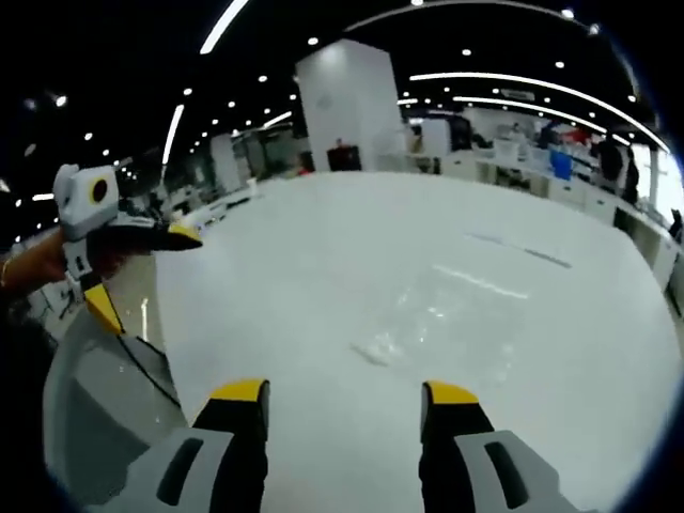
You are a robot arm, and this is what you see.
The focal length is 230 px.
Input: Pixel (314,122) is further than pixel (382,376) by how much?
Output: Pixel (314,122) sits 2.31 meters further back.
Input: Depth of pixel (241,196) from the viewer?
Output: It's 1.20 meters away.
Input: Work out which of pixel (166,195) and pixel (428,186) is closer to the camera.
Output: I'd say pixel (428,186).
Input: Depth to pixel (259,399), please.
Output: Depth: 0.08 meters.
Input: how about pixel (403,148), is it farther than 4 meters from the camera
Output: nope
